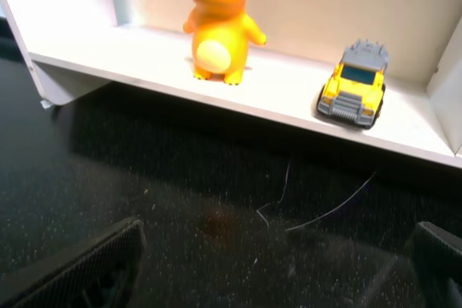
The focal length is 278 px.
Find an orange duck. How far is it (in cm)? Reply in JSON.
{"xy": [219, 38], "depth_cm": 30.1}
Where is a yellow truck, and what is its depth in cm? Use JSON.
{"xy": [356, 81], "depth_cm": 27.4}
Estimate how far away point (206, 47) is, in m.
0.31
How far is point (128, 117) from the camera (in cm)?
42.0
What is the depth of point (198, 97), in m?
0.32
